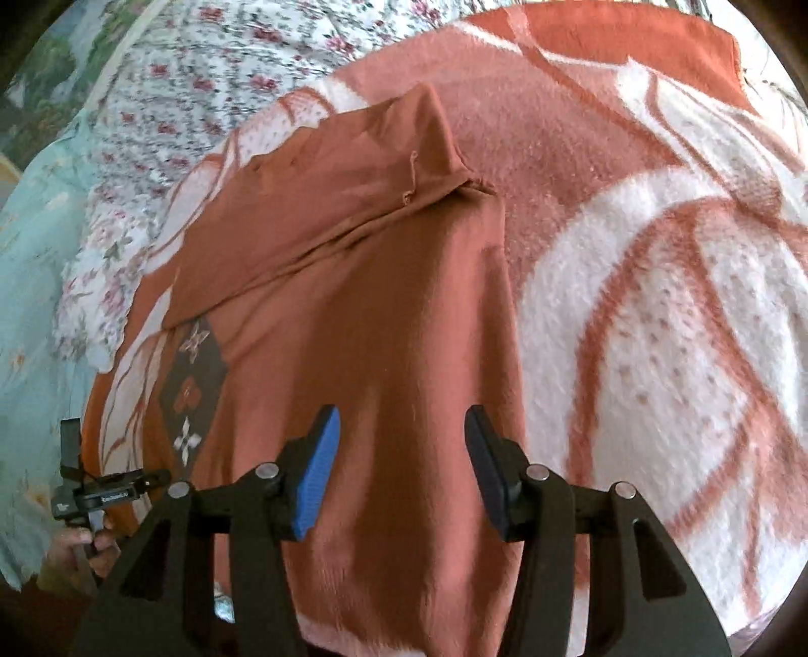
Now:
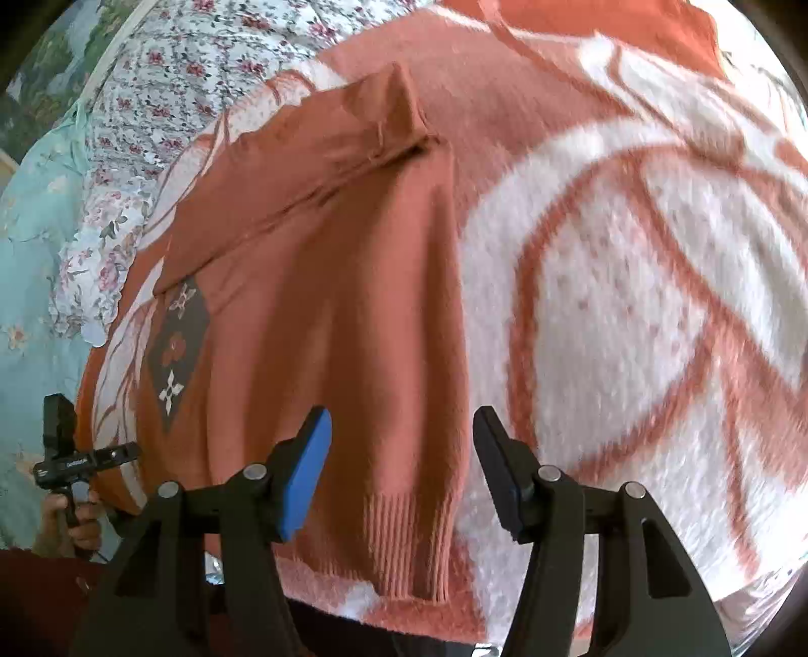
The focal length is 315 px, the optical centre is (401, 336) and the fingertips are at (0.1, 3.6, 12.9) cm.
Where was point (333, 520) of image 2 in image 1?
[384, 597]
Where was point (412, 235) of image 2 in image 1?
[463, 305]
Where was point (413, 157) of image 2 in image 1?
[456, 206]
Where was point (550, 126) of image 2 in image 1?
[601, 175]
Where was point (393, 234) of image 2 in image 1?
[439, 300]
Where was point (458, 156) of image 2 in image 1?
[506, 208]
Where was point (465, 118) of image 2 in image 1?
[507, 157]
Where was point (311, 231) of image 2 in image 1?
[339, 281]
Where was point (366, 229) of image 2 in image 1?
[406, 287]
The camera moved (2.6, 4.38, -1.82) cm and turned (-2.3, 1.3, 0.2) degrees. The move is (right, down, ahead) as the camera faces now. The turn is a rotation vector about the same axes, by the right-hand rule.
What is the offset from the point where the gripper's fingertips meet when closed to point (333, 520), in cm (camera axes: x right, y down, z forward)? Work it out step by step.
Match in image 1: (384, 597)
Lens distortion: too large to triangulate
Estimated depth: about 15.7 cm
Right of the camera: about -3.9 cm
Down from the camera: about 10.7 cm
From the fingertips = (right, down, depth) - fingertips = (-3.9, 10.7, 15.7) - (0.1, 3.6, 12.9) = (-4.0, 7.1, 2.8) cm
Would closing now pinch that exact spot? no
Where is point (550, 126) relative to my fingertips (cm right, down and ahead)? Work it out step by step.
Match in image 1: (601, 175)
Lens distortion: too large to triangulate
Estimated depth: about 19.6 cm
Right of the camera: about 12.3 cm
Down from the camera: about -17.3 cm
From the fingertips = (right, down, depth) - fingertips = (12.3, -17.3, 19.6) - (0.1, 3.6, 12.9) = (12.2, -20.9, 6.7) cm
Would closing now pinch that exact spot? no
